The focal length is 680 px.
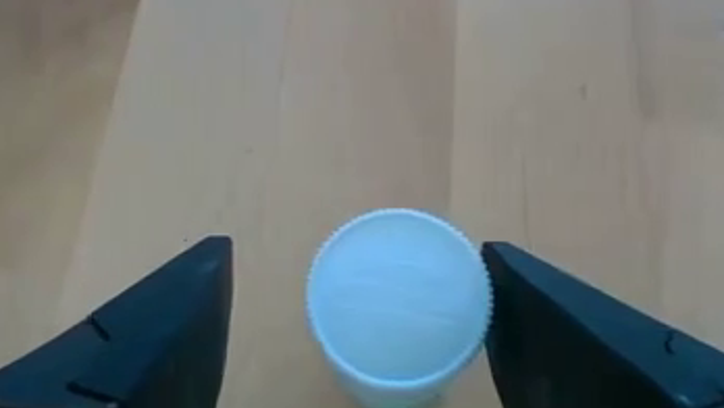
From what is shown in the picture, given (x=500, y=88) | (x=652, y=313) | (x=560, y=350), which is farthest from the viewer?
(x=500, y=88)

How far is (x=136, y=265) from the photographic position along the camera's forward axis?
6.45 inches

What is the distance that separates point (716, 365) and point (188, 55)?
0.155 metres

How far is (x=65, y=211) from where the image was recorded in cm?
17.0

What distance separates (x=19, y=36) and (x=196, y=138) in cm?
6.9

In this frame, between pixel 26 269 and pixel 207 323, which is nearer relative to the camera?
pixel 207 323

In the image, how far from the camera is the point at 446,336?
3.74 inches

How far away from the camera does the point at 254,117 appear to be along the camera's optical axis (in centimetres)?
17.9

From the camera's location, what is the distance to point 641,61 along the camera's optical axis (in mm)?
182

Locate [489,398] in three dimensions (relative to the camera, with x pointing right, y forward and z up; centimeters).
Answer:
(2.7, 15.2, -4.2)

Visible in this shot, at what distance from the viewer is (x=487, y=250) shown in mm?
104

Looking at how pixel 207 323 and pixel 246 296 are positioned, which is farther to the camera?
pixel 246 296

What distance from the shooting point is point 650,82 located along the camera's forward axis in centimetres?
18.0

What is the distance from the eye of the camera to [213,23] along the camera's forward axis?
0.625 ft

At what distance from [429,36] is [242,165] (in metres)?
0.063

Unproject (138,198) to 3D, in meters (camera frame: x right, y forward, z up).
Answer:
(-0.058, 0.171, 0.001)

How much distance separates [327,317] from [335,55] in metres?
0.105

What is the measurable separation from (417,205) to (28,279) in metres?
0.099

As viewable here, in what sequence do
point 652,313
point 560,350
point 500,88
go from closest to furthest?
1. point 560,350
2. point 652,313
3. point 500,88

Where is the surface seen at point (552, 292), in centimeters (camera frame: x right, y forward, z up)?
(2.3, 8.5, -1.1)

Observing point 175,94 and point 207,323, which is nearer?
point 207,323

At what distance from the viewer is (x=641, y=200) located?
168 mm

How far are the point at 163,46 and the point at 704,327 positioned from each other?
0.505 feet
